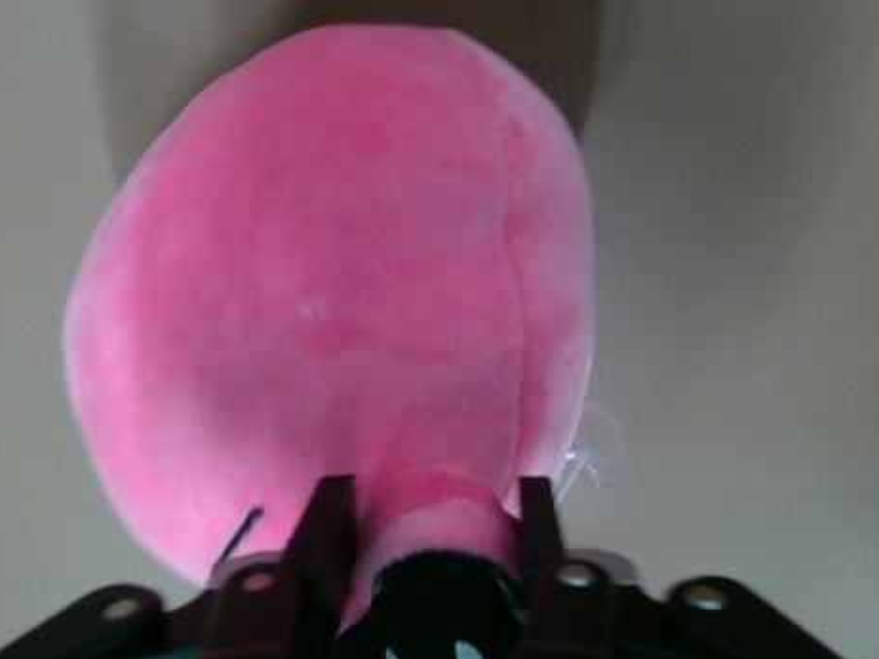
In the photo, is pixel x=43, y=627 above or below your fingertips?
below

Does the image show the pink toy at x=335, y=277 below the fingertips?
no

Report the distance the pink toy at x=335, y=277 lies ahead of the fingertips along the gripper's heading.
1.5 centimetres

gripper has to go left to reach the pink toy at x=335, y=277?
yes

